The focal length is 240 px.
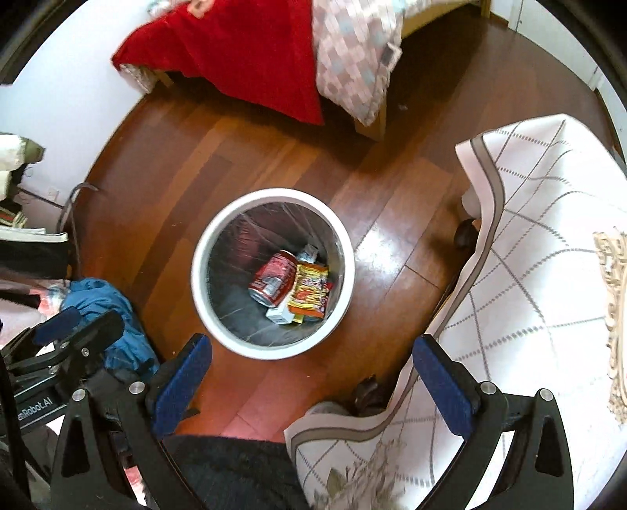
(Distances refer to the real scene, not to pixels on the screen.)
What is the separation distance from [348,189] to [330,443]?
56.1cm

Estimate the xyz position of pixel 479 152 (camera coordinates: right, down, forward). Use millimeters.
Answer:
(240, -163, 256)

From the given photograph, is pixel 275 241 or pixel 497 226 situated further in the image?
pixel 275 241

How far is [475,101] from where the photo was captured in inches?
22.57

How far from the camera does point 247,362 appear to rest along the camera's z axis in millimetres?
580

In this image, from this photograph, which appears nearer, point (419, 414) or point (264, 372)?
point (419, 414)

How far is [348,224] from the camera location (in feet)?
1.936

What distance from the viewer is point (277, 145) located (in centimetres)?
68.2

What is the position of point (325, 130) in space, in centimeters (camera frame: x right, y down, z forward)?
(4.2, -41.6, 65.7)

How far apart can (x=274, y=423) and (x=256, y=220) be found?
507 mm

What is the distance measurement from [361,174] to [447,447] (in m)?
0.620

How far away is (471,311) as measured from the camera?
209 mm

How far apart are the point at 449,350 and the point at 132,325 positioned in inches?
31.84

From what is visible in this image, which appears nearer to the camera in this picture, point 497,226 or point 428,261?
point 497,226

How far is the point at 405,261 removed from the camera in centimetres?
54.4

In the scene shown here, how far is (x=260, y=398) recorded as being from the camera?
55.6cm

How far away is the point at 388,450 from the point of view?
0.179 meters

